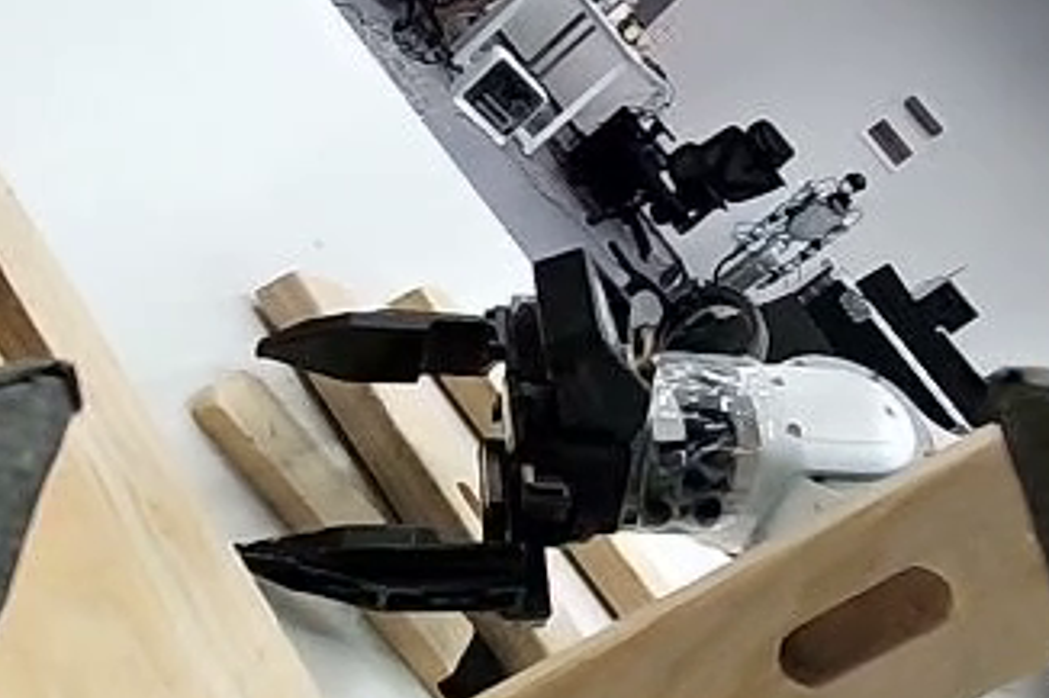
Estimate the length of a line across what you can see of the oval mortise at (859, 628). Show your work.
Physical span ≈ 3.6 cm
Edge pixels: (782, 668), (949, 584)
Apparent span = sqrt((949 - 782)^2 + (668 - 584)^2) = 187 px
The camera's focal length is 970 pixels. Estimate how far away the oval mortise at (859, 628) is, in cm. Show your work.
Depth = focal length * physical span / apparent span = 970 * 3.6 / 187 = 18.7 cm
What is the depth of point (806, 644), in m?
0.191
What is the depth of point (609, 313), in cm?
29.1
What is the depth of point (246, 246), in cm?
38.9
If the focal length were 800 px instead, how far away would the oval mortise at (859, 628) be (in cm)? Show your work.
Depth = focal length * physical span / apparent span = 800 * 3.6 / 187 = 15.4 cm
